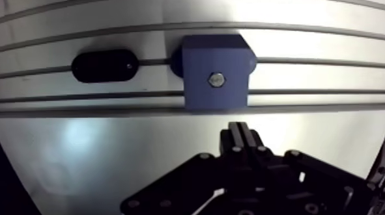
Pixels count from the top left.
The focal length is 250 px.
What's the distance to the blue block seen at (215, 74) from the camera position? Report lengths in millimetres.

276 millimetres or so.

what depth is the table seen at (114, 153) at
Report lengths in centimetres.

41.4 centimetres or so.

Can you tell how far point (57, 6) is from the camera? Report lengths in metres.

Depth: 0.305 metres.

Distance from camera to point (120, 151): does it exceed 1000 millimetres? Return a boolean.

false

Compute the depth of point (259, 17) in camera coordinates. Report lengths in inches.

Maybe 12.1 inches.

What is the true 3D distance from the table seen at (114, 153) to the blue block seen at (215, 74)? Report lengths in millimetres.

My estimate is 242 millimetres.

